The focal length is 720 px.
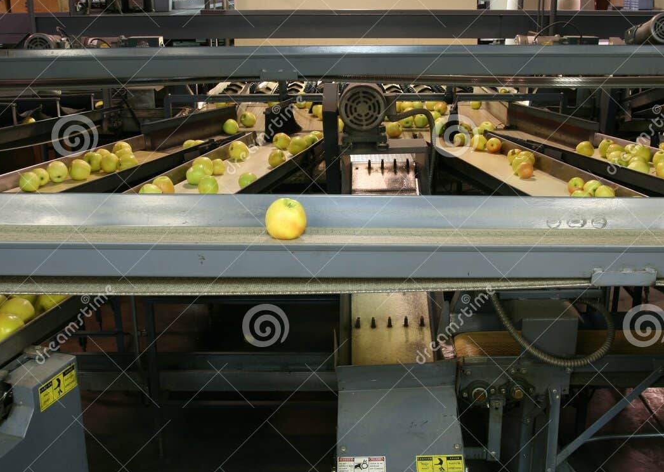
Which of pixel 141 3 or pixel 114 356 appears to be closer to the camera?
pixel 114 356

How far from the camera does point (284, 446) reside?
4716 mm

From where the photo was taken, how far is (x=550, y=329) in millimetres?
2748

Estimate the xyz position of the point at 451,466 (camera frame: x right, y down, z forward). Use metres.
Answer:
(0.41, 0.78, 2.39)

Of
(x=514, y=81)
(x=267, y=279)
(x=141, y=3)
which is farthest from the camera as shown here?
(x=141, y=3)

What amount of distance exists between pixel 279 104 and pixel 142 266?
4232 mm

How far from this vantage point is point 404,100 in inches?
249

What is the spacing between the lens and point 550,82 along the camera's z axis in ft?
9.83

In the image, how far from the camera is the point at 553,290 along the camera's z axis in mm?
2782

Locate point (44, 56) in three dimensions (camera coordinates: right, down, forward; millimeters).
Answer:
(-1085, -676, 2758)

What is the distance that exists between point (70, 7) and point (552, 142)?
3.89 meters

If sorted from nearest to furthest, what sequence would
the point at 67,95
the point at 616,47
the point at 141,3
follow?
the point at 616,47
the point at 67,95
the point at 141,3

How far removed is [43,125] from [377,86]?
3.24m

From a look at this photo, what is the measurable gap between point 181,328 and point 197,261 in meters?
4.87

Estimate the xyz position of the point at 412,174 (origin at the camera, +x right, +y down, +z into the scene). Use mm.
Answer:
(455, -348, 4021)

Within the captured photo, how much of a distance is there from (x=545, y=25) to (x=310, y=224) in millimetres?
4025

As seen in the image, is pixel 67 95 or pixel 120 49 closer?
pixel 120 49

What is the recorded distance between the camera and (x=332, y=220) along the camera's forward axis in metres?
2.10

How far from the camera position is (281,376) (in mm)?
3935

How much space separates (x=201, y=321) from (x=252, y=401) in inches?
78.3

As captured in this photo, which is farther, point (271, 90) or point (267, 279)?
point (271, 90)

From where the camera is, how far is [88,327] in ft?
21.4

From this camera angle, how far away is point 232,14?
554 centimetres
